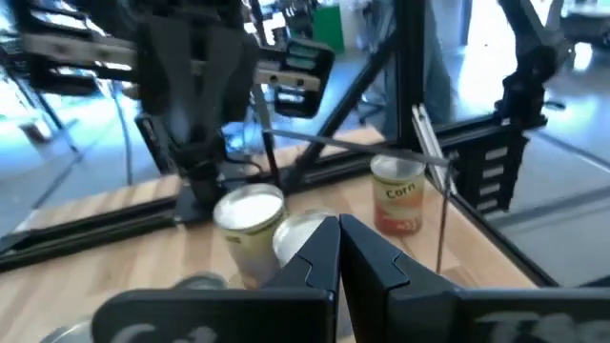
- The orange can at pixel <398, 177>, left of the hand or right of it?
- Right.
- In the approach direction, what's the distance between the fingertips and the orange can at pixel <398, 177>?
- About 22.7 centimetres.
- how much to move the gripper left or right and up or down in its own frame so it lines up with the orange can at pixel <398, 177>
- 9.0 centimetres to the right; 6.6 centimetres down.
